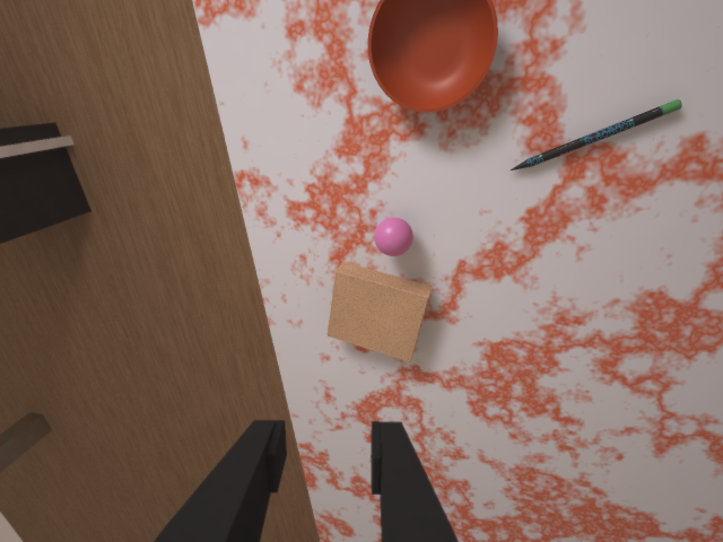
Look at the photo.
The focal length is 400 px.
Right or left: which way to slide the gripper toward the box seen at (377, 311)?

right

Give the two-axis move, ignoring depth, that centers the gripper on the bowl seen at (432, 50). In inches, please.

right 2.6, then up 6.3

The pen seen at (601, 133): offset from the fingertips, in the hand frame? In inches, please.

right 8.0, then up 3.6, then forward 9.8

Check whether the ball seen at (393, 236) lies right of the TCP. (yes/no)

yes

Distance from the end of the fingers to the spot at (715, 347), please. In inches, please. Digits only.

17.2

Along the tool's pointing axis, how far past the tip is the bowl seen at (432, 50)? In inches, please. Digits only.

11.1

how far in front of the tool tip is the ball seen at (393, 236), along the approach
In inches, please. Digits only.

11.0

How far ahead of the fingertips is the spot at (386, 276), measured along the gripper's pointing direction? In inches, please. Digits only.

12.7

